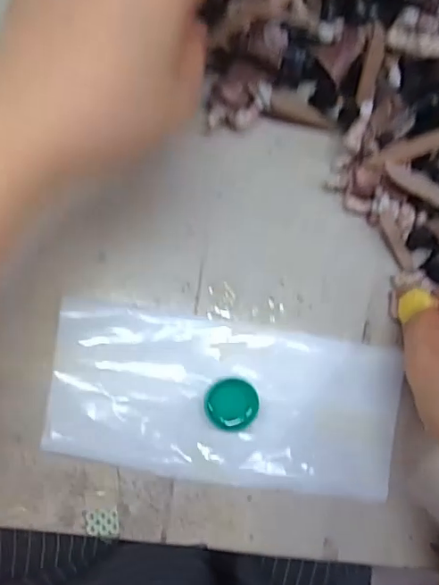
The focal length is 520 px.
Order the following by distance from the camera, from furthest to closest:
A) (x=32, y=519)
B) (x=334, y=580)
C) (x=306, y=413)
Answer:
(x=334, y=580)
(x=306, y=413)
(x=32, y=519)

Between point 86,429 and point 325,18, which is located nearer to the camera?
point 86,429

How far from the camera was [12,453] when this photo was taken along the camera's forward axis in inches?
11.26

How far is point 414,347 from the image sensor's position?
11.66 inches

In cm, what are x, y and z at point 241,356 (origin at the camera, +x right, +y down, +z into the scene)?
(1.3, 4.1, 31.7)

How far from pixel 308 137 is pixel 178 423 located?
0.19 m

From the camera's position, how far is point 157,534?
0.29 m

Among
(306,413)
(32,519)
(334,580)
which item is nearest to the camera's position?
(32,519)

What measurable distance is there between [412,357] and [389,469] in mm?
78

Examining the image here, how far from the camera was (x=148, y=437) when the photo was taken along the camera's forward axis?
0.982ft

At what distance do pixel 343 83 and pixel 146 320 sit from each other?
0.18m

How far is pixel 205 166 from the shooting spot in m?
0.33

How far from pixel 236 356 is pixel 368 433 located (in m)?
0.10

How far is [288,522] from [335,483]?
0.04 meters

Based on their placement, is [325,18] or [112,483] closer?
[112,483]

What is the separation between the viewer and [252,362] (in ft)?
1.04

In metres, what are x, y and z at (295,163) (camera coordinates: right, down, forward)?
(0.046, -0.074, 0.340)

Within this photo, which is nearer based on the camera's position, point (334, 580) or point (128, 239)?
point (128, 239)

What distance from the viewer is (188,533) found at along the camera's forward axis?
0.29 m

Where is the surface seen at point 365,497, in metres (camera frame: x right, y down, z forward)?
(0.094, 0.132, 0.315)

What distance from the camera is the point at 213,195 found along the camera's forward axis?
33.1 centimetres

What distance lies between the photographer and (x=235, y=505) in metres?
0.30

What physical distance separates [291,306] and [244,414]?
0.242ft
